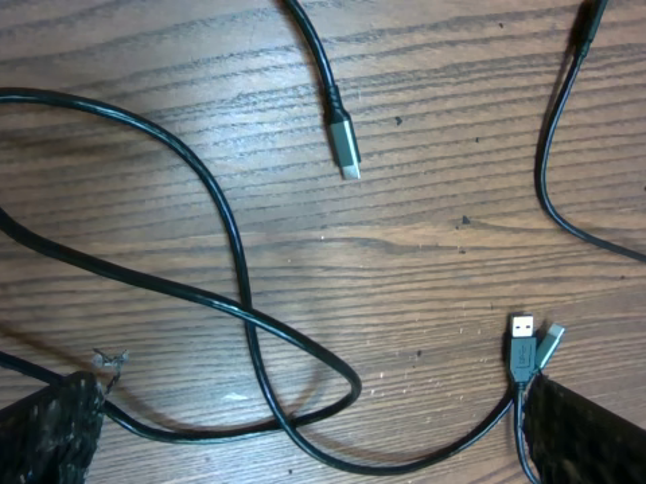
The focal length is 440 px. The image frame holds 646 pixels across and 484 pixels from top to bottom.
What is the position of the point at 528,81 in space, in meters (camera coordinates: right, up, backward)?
(0.108, 0.085, -0.230)

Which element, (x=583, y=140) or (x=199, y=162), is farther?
(x=583, y=140)

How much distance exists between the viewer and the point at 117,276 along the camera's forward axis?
18.3 cm

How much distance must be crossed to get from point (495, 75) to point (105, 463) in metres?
0.269

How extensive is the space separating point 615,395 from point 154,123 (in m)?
0.348

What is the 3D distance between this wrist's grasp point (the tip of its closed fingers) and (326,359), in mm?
125

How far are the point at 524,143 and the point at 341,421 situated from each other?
0.182 meters

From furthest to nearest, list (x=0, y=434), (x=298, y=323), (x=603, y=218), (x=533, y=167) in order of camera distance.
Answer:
(x=603, y=218) > (x=533, y=167) > (x=298, y=323) > (x=0, y=434)

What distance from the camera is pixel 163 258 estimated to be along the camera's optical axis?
0.191 meters

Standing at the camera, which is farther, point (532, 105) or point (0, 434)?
point (532, 105)

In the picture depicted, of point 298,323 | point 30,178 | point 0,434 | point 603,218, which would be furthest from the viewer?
point 603,218

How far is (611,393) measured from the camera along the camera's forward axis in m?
0.309

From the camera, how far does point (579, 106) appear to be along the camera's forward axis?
0.803ft

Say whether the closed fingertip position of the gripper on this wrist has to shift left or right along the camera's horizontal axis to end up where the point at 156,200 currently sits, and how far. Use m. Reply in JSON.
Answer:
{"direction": "left", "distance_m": 0.069}

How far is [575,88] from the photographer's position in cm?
24.1

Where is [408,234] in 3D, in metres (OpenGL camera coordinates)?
(0.044, 0.004, -0.228)

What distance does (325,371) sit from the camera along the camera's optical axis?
23.0 cm

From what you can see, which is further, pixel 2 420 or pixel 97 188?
pixel 97 188

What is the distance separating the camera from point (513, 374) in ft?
0.873

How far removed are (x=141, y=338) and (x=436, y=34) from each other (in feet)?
0.647

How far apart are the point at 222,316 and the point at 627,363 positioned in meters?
0.286

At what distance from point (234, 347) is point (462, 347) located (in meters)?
0.132

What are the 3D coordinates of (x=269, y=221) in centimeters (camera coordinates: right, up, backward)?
(-2.5, 1.0, -20.2)

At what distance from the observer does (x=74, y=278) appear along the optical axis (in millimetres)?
181

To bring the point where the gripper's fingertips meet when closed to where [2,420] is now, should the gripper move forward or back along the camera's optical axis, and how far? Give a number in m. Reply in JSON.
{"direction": "back", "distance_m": 0.027}

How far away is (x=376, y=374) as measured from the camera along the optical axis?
24.1 centimetres

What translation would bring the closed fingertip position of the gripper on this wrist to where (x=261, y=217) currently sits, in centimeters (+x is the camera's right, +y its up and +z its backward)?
(-2.6, 4.5, -10.6)
